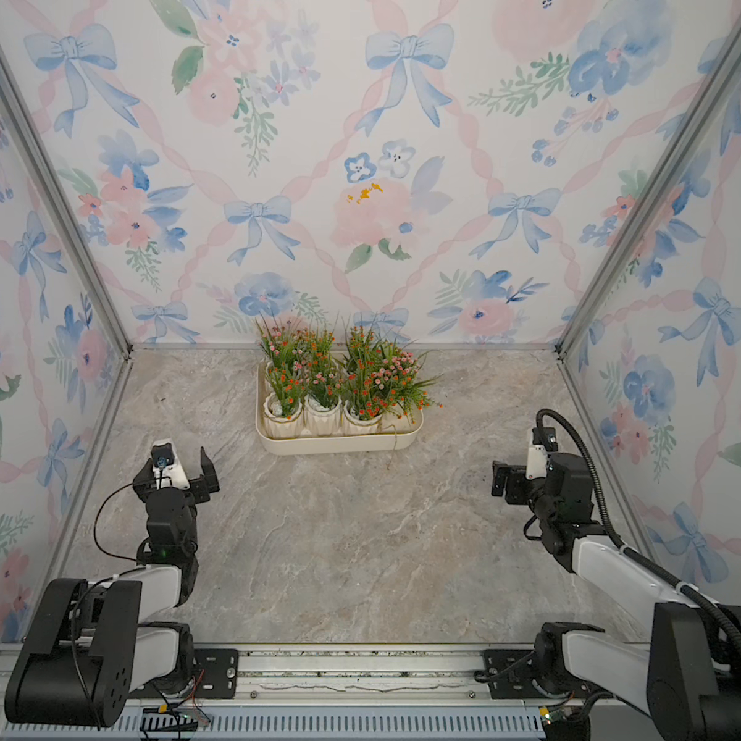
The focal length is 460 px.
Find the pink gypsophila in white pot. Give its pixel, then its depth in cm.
(282, 345), 100.1 cm
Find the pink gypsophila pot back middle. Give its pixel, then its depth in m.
(324, 402), 1.031 m
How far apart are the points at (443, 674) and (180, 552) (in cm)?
48.3
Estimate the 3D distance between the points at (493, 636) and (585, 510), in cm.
28.7
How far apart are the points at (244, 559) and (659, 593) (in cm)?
64.9
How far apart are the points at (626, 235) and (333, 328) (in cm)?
65.9
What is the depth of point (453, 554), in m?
0.890
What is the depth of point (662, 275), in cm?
93.5
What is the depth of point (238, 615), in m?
0.818
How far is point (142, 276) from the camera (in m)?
1.100
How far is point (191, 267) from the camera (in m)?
1.086
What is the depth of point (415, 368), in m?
0.988
